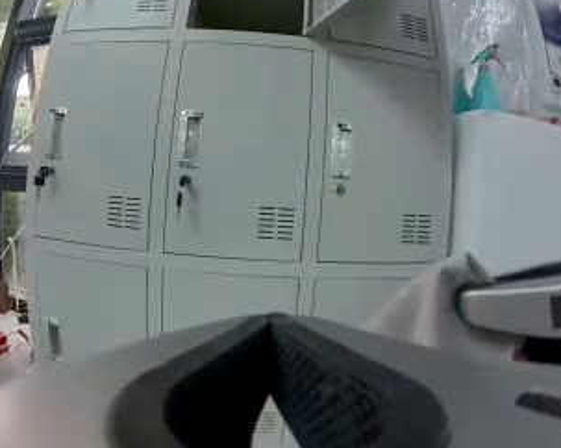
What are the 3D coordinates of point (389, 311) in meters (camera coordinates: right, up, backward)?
(0.083, -0.068, -0.207)

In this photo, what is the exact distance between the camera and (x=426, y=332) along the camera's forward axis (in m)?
0.19

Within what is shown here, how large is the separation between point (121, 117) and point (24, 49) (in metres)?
1.51

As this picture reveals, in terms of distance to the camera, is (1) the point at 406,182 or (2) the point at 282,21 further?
(2) the point at 282,21

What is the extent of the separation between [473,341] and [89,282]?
61.0 centimetres

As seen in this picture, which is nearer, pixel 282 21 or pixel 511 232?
pixel 511 232

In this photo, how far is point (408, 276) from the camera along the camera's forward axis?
570 millimetres

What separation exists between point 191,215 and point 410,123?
0.48 meters

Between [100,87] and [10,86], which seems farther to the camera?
[10,86]

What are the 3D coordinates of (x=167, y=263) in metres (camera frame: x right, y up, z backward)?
(-0.214, -0.080, -0.510)

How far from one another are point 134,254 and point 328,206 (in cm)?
38.7

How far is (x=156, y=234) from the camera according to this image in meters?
0.50

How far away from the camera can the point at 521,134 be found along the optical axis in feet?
1.61

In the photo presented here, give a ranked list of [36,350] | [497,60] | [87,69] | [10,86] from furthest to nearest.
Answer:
[10,86] → [497,60] → [36,350] → [87,69]

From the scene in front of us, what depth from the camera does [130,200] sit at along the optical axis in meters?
0.49

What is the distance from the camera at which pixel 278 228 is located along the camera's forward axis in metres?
0.53

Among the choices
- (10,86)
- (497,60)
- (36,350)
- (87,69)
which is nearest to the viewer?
(87,69)

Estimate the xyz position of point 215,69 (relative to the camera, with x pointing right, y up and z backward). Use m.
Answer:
(-0.125, 0.300, -0.480)

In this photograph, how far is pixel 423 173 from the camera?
552 millimetres

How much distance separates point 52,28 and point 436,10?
5.867 feet

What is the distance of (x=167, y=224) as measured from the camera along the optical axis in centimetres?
50.3

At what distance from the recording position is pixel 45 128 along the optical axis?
451mm

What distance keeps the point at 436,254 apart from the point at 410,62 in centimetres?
42.8
